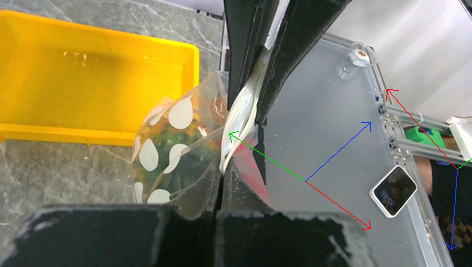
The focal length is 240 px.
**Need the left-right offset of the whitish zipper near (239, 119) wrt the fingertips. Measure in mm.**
8 mm right

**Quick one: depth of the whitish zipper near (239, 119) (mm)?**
About 118 mm

